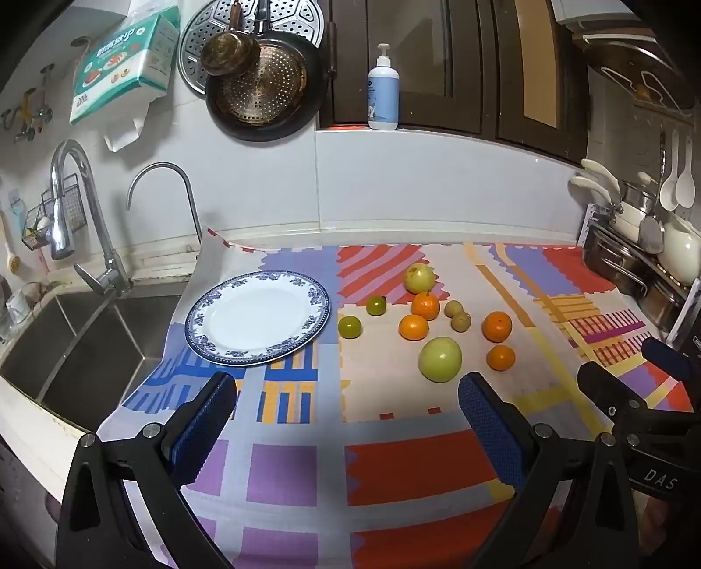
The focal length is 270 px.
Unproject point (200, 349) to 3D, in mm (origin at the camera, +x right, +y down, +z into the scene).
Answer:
(-189, 68, 306)

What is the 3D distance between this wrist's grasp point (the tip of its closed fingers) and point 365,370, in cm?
17.9

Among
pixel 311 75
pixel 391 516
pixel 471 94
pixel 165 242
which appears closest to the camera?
pixel 391 516

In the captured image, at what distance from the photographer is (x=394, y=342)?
337 mm

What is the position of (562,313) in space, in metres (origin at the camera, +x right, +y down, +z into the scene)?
(0.388, 0.028, 0.370)

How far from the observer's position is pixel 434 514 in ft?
0.527

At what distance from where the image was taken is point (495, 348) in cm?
28.6

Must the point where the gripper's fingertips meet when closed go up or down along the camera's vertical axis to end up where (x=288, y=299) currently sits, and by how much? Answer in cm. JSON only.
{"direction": "up", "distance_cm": 3.2}

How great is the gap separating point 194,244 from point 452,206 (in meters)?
0.577

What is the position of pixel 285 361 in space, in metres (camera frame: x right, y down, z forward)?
(-0.075, 0.078, 0.313)

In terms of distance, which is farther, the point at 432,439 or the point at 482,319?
the point at 482,319

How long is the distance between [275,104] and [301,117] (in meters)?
0.054

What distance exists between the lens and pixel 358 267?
49.9 centimetres

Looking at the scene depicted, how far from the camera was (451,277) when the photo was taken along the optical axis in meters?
0.467

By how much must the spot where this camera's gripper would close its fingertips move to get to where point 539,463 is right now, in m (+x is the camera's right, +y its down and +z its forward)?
(0.050, 0.009, -0.084)

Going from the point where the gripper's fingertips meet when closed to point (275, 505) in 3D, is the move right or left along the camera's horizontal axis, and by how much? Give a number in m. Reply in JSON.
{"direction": "left", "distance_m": 0.060}

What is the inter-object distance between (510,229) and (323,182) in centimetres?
44.8

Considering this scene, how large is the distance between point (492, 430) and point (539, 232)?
0.691 metres

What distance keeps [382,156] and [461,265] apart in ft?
0.869

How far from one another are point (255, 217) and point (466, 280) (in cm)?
43.5

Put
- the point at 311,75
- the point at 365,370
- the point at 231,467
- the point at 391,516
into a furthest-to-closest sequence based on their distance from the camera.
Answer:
the point at 311,75 → the point at 365,370 → the point at 231,467 → the point at 391,516

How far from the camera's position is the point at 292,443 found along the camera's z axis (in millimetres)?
225

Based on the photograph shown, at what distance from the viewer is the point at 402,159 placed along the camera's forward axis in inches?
18.37

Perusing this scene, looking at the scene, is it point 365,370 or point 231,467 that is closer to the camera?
point 231,467

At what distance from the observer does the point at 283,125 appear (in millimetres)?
396

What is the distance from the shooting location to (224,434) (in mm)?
227

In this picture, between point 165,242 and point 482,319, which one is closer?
point 482,319
